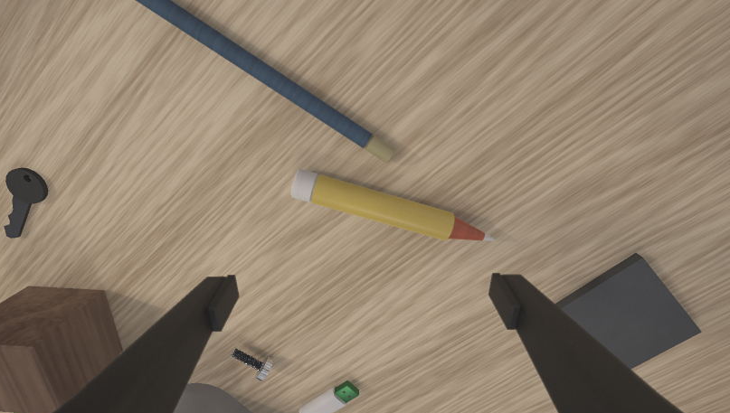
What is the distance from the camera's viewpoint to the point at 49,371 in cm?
17.1

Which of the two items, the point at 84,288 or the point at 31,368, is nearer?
the point at 31,368

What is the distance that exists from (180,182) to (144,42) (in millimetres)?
68

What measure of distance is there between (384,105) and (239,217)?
9.9 centimetres

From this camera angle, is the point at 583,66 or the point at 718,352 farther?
the point at 718,352

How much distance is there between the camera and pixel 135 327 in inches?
8.55

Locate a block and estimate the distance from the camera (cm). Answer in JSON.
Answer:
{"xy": [42, 348], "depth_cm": 16.7}

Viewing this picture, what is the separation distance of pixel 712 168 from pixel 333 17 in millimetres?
197

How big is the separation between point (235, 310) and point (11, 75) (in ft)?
0.540

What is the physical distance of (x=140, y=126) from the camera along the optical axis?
0.551ft

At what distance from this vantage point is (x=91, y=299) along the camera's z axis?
0.645 ft

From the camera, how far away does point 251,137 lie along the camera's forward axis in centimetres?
16.8

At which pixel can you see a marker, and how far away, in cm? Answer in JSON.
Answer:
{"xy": [382, 207], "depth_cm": 16.5}

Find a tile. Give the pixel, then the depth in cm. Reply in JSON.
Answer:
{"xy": [630, 312], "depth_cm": 19.4}

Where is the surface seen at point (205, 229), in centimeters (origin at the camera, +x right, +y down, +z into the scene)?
(-9.0, 1.3, 18.9)

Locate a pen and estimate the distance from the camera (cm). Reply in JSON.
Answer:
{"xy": [264, 73], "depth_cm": 14.9}

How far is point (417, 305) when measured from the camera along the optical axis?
0.667 ft

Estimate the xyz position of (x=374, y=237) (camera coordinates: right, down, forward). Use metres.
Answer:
(0.005, 0.017, 0.187)

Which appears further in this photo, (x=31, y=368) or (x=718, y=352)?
(x=718, y=352)

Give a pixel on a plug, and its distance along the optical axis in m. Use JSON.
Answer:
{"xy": [328, 402], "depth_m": 0.224}

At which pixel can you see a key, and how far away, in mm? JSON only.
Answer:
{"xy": [23, 197], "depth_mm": 182}

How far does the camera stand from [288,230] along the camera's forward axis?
0.615 feet

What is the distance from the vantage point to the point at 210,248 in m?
0.193
